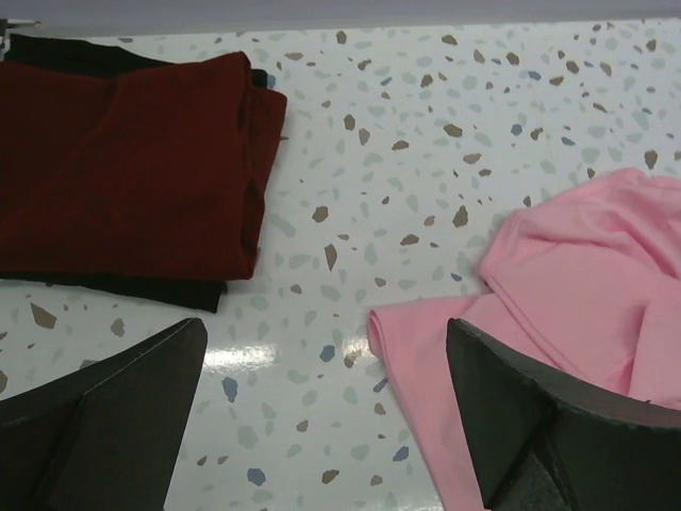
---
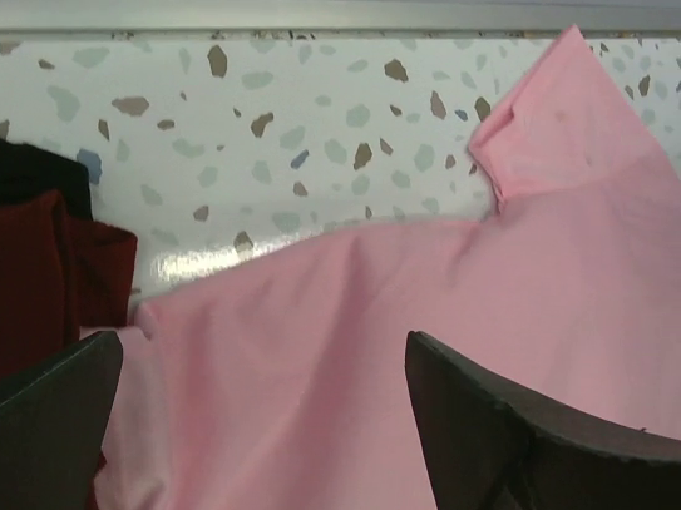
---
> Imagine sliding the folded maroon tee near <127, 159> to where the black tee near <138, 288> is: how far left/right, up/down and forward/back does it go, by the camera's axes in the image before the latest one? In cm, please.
right by 0.7 cm; down by 11.0 cm; forward by 0.5 cm
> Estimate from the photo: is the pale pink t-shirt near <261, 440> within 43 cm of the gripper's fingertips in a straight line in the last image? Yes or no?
yes
